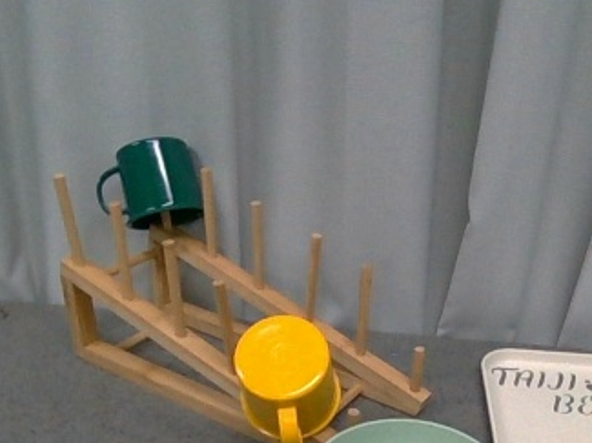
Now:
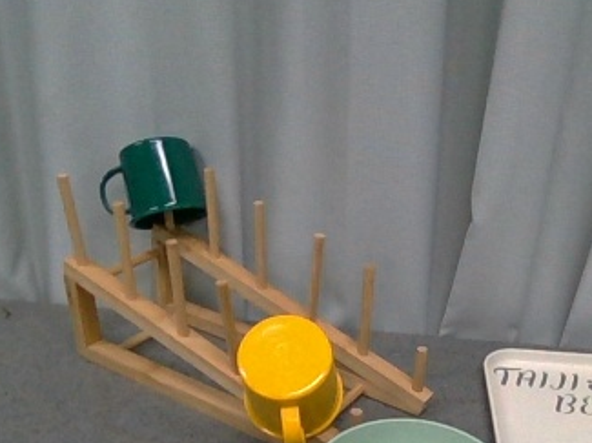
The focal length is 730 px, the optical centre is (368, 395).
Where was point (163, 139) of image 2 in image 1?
[160, 139]
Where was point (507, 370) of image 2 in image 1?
[504, 370]
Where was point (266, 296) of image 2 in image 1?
[263, 296]
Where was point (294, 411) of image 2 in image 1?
[291, 411]
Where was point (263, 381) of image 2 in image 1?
[260, 382]
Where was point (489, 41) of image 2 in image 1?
[486, 40]
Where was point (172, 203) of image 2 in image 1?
[169, 203]
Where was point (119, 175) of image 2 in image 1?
[116, 176]
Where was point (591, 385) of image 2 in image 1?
[588, 385]
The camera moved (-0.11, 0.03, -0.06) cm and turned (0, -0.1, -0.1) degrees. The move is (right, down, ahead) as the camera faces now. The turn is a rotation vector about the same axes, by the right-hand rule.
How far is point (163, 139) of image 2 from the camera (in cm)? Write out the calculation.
Same point in image 1: (160, 139)
Lens distortion: small
Without the rotation = (160, 139) rotated by (0, 0.1, 0.1) degrees = (162, 139)
Disparity in x = 162 - 163 = -1 px, too small to triangulate
Depth by eye ≈ 66.3 cm
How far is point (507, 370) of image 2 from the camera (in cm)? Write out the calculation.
Same point in image 1: (504, 370)
Lens distortion: small
Without the rotation = (504, 370) rotated by (0, 0.1, 0.1) degrees = (505, 370)
Disparity in x = 505 - 507 = -2 px, too small to triangulate
Depth by eye ≈ 71.1 cm
